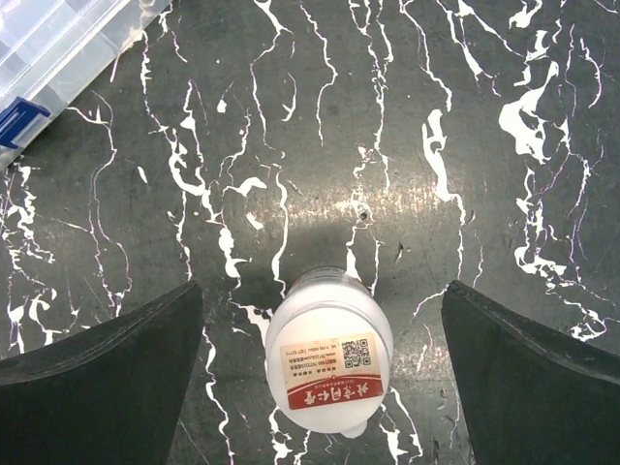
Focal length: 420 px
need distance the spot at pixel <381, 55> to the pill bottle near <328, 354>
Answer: 18.1 centimetres.
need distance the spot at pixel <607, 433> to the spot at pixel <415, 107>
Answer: 20.8 centimetres.
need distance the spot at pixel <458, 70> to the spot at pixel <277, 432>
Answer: 23.4 centimetres.
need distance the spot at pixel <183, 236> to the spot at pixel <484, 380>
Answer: 18.4 centimetres.
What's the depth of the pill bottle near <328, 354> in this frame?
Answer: 12.9 centimetres.
